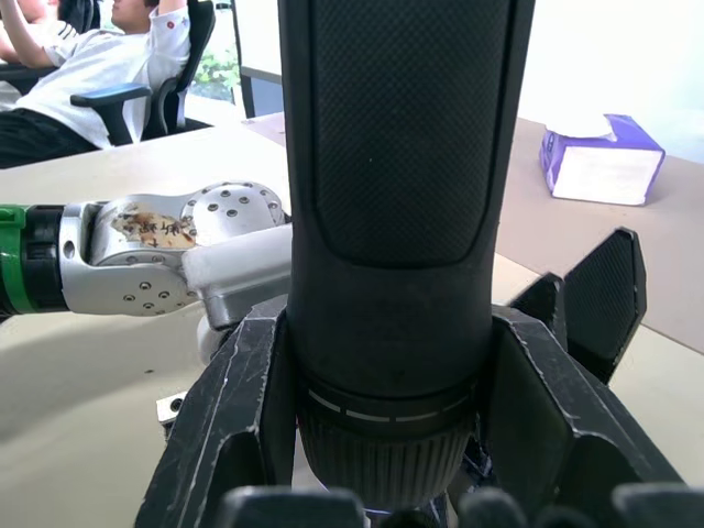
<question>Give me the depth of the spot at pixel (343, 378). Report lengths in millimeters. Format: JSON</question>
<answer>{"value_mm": 74}</answer>
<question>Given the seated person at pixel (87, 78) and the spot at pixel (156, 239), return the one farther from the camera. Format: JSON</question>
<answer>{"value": "seated person at pixel (87, 78)"}</answer>
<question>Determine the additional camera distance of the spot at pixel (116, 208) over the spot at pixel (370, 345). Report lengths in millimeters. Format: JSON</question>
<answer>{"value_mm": 155}</answer>
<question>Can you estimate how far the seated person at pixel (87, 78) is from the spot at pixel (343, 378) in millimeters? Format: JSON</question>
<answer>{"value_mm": 1775}</answer>
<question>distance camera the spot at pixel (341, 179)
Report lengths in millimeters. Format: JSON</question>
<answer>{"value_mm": 61}</answer>
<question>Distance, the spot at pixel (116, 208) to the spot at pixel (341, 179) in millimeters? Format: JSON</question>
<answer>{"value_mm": 206}</answer>
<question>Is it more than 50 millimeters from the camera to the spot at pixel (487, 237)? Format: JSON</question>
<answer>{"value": true}</answer>
